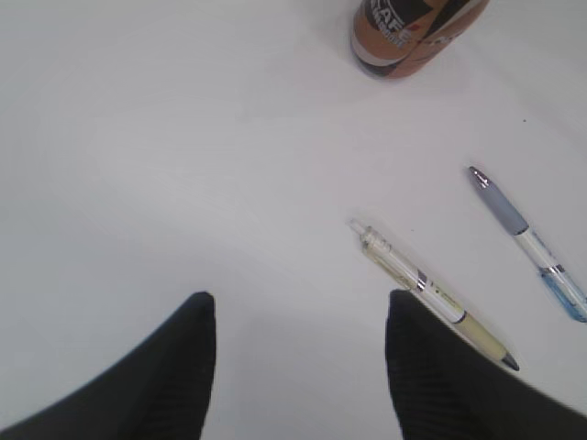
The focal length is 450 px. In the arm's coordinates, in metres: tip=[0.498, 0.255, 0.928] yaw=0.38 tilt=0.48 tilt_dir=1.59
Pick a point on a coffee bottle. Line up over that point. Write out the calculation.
Coffee bottle: at (398, 34)
Spot straight below the gripper: (249, 275)
Gap right in the image ~ 0.075 m
Gap up in the image ~ 0.137 m
Image right, in the arm's axes = (cos(yaw), sin(yaw)) = (cos(0.38), sin(0.38)) = (0.929, 0.371)
Image up, in the arm's axes = (-sin(yaw), cos(yaw)) = (-0.371, 0.929)
Move = gap right * image right + gap up * image up = 0.075 * (0.929, 0.371) + 0.137 * (-0.371, 0.929) = (0.019, 0.155) m
Goal = tip + move = (0.498, 0.255) + (0.019, 0.155) = (0.517, 0.410) m
Length of the move = sqrt(0.019**2 + 0.155**2) = 0.156 m
Lined up to begin with (within 0.02 m)? 0.156 >= 0.02, so no
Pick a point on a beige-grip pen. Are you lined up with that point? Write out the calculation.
Beige-grip pen: at (378, 249)
Spot straight below the gripper: (249, 275)
Gap right in the image ~ 0.082 m
Gap up in the image ~ 0.017 m
Image right, in the arm's axes = (cos(yaw), sin(yaw)) = (cos(0.38), sin(0.38)) = (0.929, 0.371)
Image up, in the arm's axes = (-sin(yaw), cos(yaw)) = (-0.371, 0.929)
Move = gap right * image right + gap up * image up = 0.082 * (0.929, 0.371) + 0.017 * (-0.371, 0.929) = (0.070, 0.046) m
Goal = tip + move = (0.498, 0.255) + (0.070, 0.046) = (0.568, 0.301) m
Length of the move = sqrt(0.070**2 + 0.046**2) = 0.084 m
Lined up (within 0.02 m)? 0.084 >= 0.02, so no
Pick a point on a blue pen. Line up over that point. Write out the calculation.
Blue pen: at (573, 300)
Spot straight below the gripper: (249, 275)
Gap right in the image ~ 0.224 m
Gap up in the image ~ -0.017 m
Image right, in the arm's axes = (cos(yaw), sin(yaw)) = (cos(0.38), sin(0.38)) = (0.929, 0.371)
Image up, in the arm's axes = (-sin(yaw), cos(yaw)) = (-0.371, 0.929)
Move = gap right * image right + gap up * image up = 0.224 * (0.929, 0.371) + (-0.017) * (-0.371, 0.929) = (0.214, 0.067) m
Goal = tip + move = (0.498, 0.255) + (0.214, 0.067) = (0.712, 0.322) m
Length of the move = sqrt(0.214**2 + 0.067**2) = 0.224 m
Lined up to begin with (within 0.02 m)? 0.224 >= 0.02, so no
